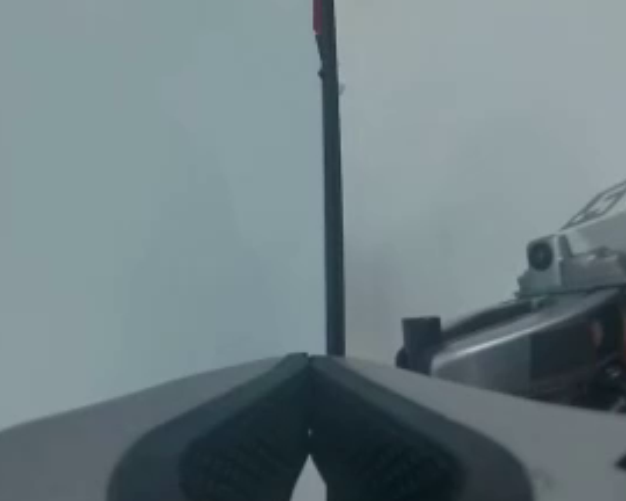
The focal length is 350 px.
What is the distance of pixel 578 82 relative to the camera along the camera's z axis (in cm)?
61.1

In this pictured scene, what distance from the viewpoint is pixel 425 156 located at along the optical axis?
851mm

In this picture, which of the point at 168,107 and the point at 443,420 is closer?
the point at 443,420

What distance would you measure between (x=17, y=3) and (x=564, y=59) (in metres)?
0.951

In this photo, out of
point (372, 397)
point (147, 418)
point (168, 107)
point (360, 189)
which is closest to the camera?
point (147, 418)

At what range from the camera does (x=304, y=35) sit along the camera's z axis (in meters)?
0.267

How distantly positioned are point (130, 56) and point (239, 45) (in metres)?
0.086

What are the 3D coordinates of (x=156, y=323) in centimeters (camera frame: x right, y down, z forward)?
(-7.5, 3.7, 16.3)

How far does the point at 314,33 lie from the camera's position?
0.905 feet

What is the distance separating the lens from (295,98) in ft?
0.822

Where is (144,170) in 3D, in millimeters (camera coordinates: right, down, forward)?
(-85, -38, 162)

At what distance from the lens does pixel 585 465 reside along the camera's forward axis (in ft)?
0.171

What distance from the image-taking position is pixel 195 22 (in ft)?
0.605

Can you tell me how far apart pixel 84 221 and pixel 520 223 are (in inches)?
30.87

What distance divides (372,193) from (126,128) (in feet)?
2.737

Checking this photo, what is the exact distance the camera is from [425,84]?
861 mm

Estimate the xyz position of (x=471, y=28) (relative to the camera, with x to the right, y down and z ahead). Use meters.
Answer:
(0.441, -0.587, 0.778)

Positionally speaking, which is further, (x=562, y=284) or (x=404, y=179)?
(x=404, y=179)

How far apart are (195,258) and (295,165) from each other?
0.104m

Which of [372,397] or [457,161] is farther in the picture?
[457,161]

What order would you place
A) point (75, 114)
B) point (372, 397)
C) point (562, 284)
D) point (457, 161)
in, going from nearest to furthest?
point (372, 397) → point (75, 114) → point (562, 284) → point (457, 161)

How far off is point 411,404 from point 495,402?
0.067 ft

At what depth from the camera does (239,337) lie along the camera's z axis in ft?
0.654
